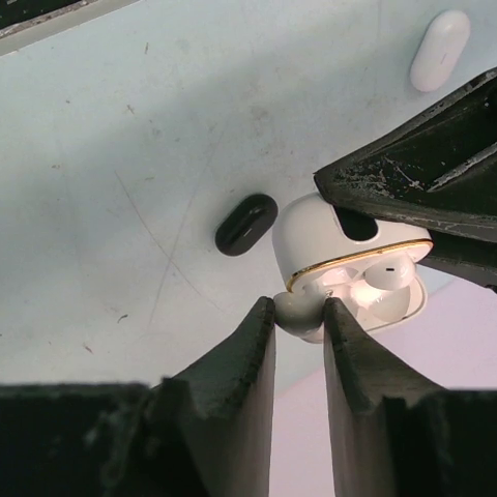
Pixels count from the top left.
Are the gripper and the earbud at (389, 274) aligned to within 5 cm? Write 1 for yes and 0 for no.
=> 1
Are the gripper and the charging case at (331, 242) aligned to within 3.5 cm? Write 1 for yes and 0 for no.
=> 1
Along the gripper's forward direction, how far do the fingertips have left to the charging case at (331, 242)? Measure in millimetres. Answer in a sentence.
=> In the gripper's forward direction, the gap from the tips to the charging case at (331, 242) measures 12 mm.
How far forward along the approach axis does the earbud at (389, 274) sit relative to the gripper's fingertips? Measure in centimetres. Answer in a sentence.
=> The along-axis distance from the fingertips to the earbud at (389, 274) works out to 0.7 cm.
